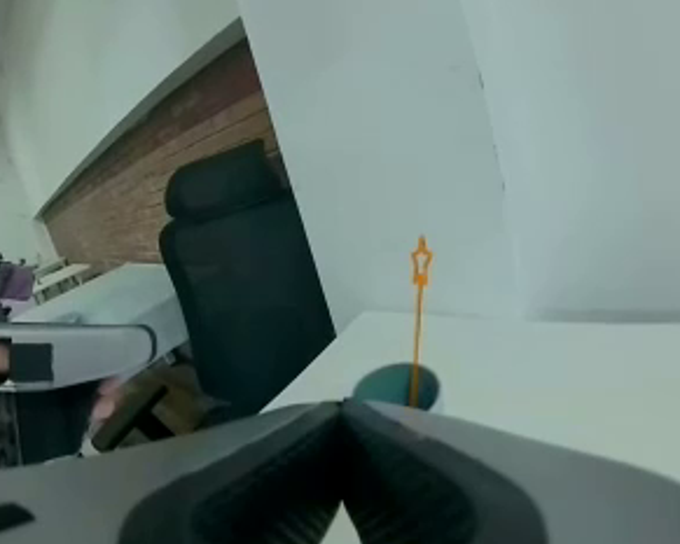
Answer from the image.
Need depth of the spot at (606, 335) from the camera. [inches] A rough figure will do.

Depth: 16 inches.

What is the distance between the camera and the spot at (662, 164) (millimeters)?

Roughly 430 millimeters from the viewpoint.

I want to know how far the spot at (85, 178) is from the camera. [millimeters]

Roughly 2087 millimeters from the viewpoint.

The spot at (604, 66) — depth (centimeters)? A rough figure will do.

Looks like 42 centimeters.

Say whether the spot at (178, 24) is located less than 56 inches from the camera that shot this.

Yes.

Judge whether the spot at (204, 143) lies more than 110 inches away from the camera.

No.

